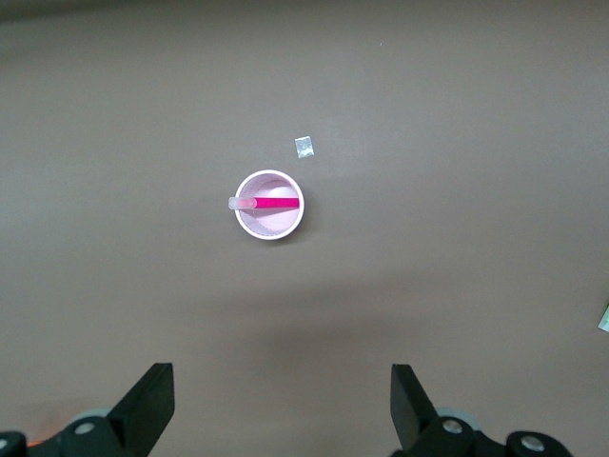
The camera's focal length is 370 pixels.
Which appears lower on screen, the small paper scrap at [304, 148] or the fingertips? The fingertips.
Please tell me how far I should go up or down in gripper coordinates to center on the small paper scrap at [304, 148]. Up 155 mm.
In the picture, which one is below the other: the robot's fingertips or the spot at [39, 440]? The spot at [39, 440].
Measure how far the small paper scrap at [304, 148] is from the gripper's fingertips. 440 mm.
